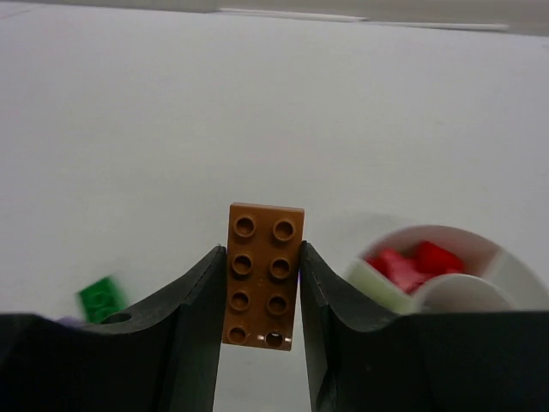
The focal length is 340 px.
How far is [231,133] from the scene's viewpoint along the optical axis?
0.400 metres

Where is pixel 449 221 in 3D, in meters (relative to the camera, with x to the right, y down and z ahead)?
(0.175, 0.013, 0.340)

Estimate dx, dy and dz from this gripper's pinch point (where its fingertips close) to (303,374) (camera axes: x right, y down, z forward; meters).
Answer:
(0.028, 0.121, 0.135)

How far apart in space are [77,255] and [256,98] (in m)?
0.268

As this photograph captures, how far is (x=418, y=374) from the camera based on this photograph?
33 mm

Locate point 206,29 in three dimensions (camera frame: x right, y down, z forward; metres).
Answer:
(-0.101, -0.258, 0.485)

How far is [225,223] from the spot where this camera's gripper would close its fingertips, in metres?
0.205

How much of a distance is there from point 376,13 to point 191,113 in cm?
31.3

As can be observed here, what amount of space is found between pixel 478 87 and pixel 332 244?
0.929 ft

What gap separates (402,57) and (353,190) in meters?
0.218

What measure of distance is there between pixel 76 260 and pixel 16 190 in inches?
4.84

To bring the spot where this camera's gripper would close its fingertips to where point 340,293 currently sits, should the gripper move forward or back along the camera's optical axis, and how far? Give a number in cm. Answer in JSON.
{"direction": "back", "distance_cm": 6.0}

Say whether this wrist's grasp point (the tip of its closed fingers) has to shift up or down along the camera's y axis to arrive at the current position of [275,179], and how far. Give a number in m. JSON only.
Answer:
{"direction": "up", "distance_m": 0.050}

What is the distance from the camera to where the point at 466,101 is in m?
0.409

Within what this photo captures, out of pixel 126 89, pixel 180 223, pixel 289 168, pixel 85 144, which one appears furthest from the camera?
pixel 126 89

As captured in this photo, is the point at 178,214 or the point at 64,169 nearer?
the point at 178,214

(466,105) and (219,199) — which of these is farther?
(466,105)

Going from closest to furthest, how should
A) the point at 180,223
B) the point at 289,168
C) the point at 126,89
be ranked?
the point at 180,223 < the point at 289,168 < the point at 126,89

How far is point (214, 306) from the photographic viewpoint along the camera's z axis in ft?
0.365

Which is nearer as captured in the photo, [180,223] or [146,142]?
[180,223]

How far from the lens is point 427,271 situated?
0.253 meters

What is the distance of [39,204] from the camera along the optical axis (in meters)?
0.366

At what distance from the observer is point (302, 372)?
0.285m

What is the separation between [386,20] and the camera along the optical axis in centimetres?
49.1

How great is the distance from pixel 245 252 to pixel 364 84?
359 mm

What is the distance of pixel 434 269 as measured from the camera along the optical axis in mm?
254

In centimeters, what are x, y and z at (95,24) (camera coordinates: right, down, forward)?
(-27.0, -27.5, 50.0)
